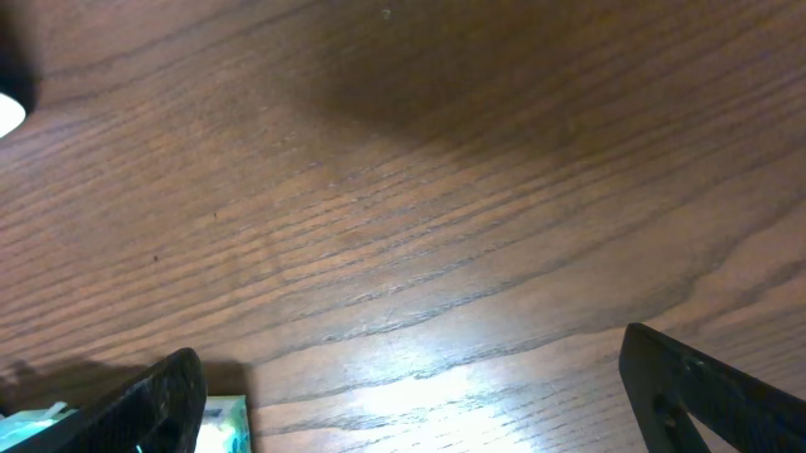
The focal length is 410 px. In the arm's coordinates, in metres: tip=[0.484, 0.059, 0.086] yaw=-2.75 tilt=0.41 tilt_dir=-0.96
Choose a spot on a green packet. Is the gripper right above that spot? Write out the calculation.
Green packet: at (224, 422)
Going straight down, the gripper lands at: (419, 294)
Error right in the image ~ -0.085 m
Error up in the image ~ -0.056 m
Image right, in the arm's axes = (cos(yaw), sin(yaw)) = (cos(-2.75), sin(-2.75)) = (-0.924, -0.382)
Image up, in the arm's axes = (-sin(yaw), cos(yaw)) = (0.382, -0.924)
Move = error right * image right + error up * image up = -0.085 * (-0.924, -0.382) + (-0.056) * (0.382, -0.924) = (0.057, 0.084) m
Goal = tip + move = (0.484, 0.059) + (0.057, 0.084) = (0.541, 0.143) m
Length of the move = sqrt(0.057**2 + 0.084**2) = 0.102 m
Lined up (within 0.02 m)? 0.102 >= 0.02, so no
